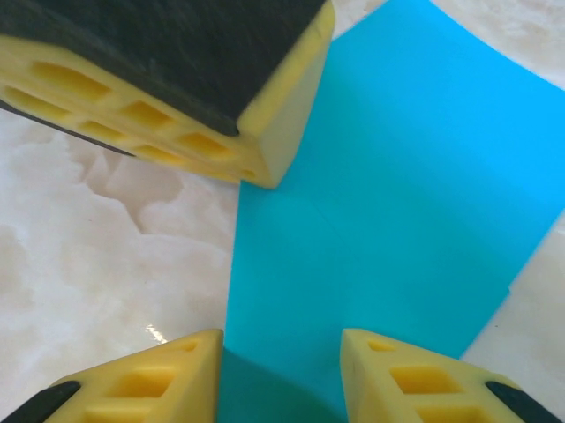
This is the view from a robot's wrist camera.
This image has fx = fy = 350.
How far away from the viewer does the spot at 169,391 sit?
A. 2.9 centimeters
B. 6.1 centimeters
B
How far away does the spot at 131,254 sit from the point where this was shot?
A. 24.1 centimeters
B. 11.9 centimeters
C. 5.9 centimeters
B
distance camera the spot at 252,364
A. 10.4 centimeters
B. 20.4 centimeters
A
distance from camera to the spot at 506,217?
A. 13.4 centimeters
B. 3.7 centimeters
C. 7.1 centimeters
A
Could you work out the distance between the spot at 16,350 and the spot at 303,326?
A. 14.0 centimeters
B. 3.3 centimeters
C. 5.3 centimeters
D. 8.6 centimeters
D
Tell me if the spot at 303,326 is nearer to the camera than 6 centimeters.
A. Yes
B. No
B
